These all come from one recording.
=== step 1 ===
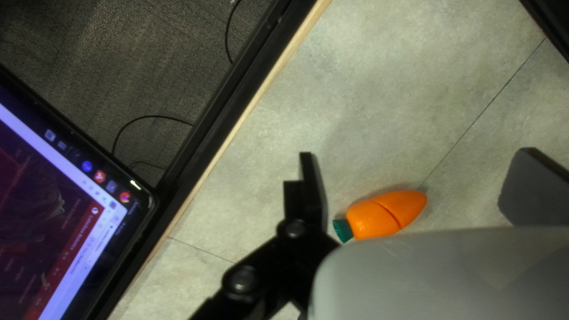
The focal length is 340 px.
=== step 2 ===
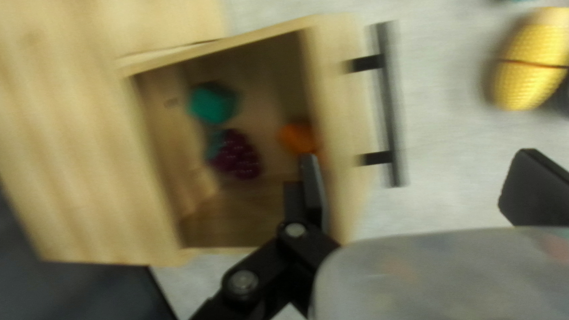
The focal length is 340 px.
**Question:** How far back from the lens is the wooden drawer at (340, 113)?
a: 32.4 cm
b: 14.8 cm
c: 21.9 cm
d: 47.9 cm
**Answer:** c

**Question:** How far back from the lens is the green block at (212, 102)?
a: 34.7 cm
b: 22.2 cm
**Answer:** a

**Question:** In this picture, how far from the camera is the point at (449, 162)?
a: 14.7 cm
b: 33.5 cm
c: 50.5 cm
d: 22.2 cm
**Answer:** b

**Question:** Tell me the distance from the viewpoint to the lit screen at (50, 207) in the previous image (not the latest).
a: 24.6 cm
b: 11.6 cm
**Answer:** a

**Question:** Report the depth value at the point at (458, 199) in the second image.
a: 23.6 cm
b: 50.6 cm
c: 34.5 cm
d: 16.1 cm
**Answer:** c

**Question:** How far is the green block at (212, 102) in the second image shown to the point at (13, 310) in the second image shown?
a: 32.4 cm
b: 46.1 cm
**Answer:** b

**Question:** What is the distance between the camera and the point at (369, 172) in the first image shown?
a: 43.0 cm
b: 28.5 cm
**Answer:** b

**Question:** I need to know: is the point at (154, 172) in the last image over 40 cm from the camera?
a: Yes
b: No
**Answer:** b

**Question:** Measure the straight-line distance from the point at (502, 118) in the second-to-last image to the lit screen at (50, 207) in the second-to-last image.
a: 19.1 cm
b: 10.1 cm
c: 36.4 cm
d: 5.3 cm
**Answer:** c

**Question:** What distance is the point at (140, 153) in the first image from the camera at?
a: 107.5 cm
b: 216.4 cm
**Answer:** a

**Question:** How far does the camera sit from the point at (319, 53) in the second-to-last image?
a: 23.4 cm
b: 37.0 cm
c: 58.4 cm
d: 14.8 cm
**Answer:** a

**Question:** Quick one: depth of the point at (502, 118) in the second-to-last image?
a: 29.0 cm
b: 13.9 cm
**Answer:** a

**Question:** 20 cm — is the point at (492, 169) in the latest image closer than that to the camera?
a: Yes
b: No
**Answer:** b

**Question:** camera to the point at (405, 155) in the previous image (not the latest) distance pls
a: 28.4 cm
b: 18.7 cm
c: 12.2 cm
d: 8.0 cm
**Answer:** a

